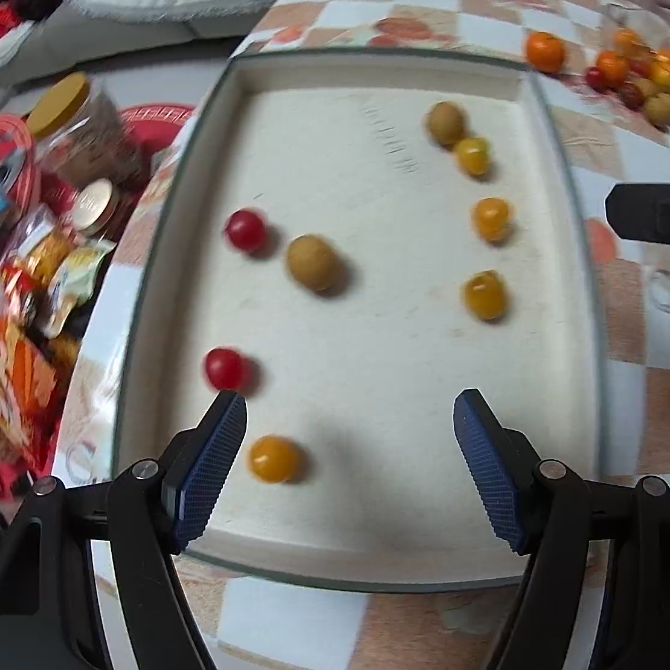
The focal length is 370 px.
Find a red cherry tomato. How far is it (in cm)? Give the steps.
Pixel: (247, 226)
Edge pixels: (232, 244), (261, 216)
Apparent size = sqrt((261 - 232)**2 + (244 - 216)**2) = 40 px
Physical size ~ 2.0 cm
Distance = focal length * physical size / apparent size = 370 * 2.0 / 40 = 18.5 cm
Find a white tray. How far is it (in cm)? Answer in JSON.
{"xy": [317, 139], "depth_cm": 21.8}
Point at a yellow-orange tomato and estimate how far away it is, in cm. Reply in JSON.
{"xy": [542, 49], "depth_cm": 22.1}
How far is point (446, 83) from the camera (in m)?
0.23
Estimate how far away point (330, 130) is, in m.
0.22
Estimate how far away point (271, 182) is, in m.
0.21
